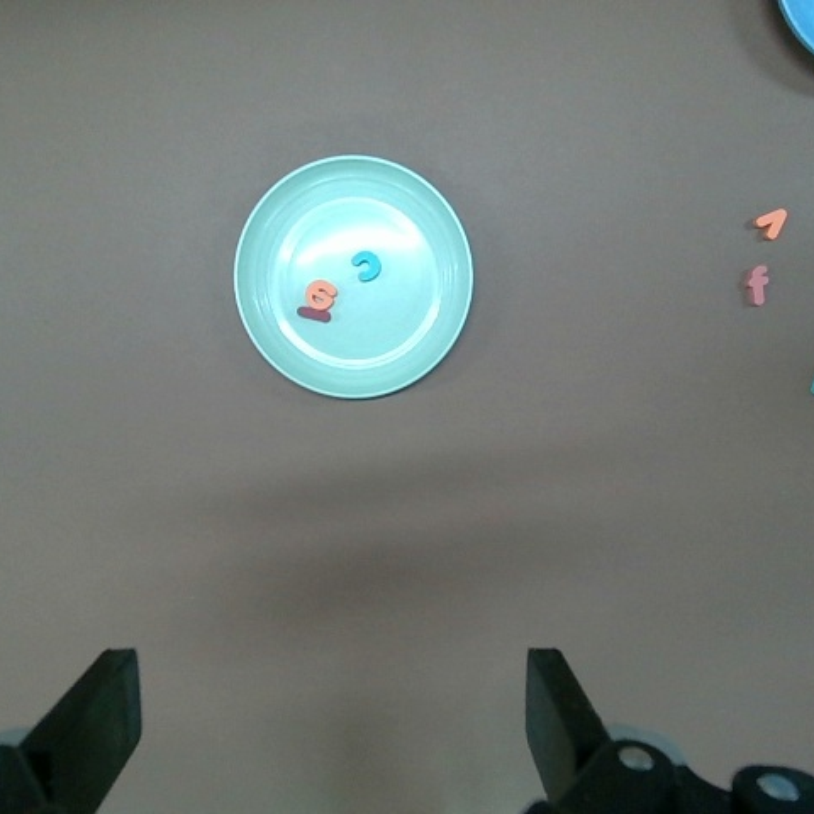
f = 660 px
Quick one: in the hand's frame, is the plate at 355,262 up or down from the tool line, and how far?

Offset is 15.6 cm up.

Tell me the along-axis distance from the gripper's tips to the plate at 355,262.

Roughly 40.9 cm.

